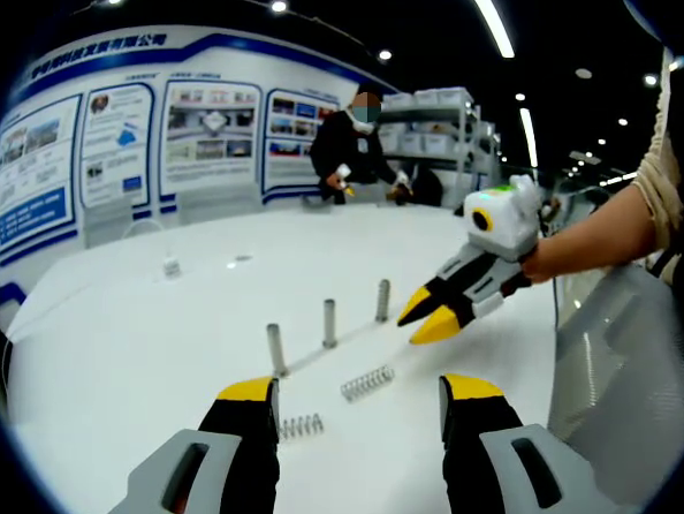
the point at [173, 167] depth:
159 cm
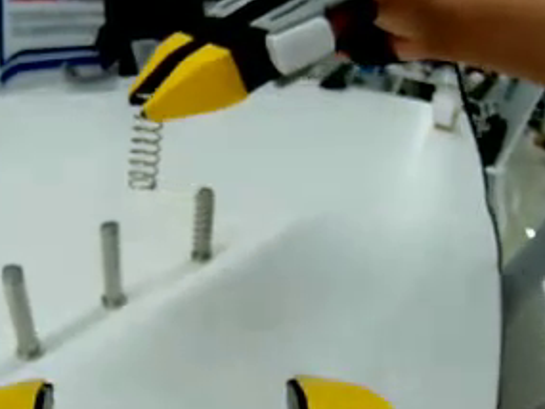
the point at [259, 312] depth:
27 cm
